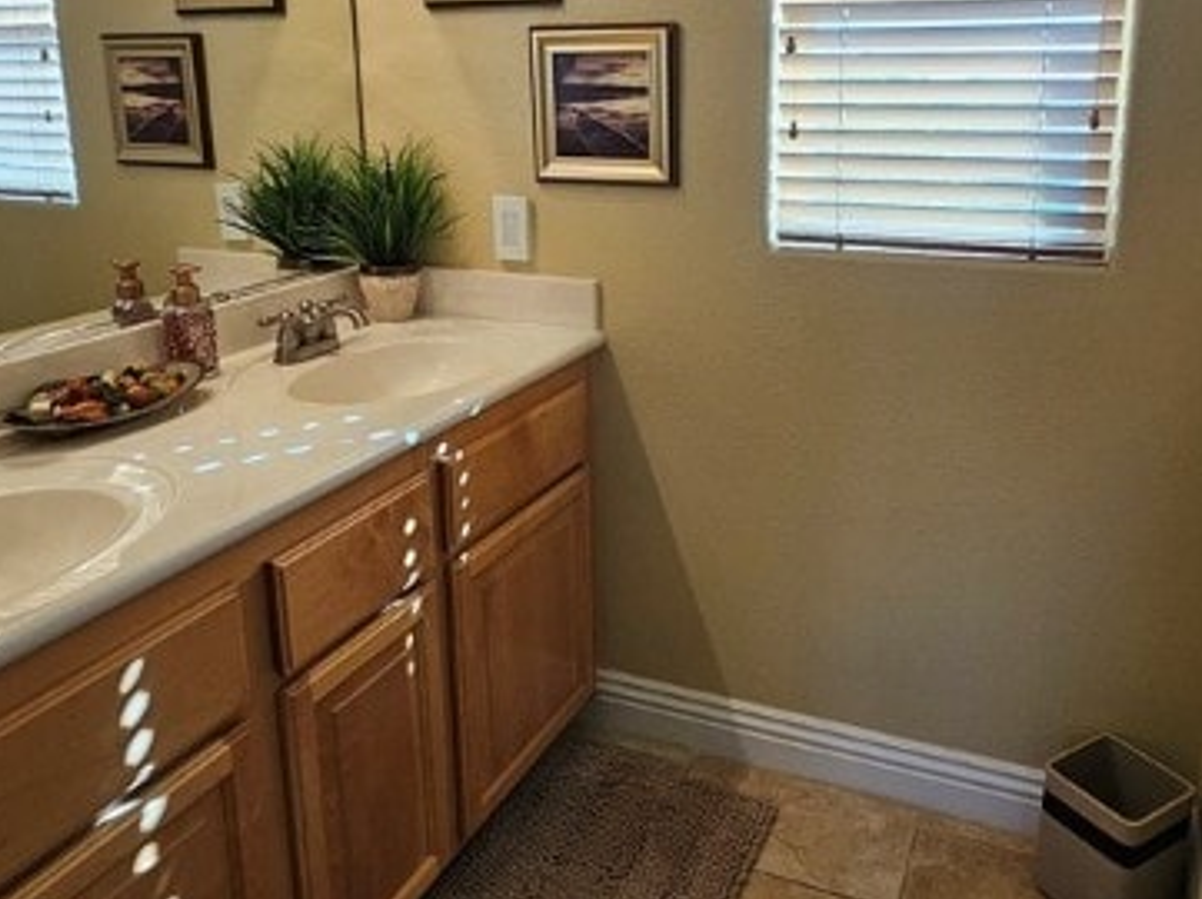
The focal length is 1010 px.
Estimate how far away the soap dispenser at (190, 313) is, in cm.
174.3
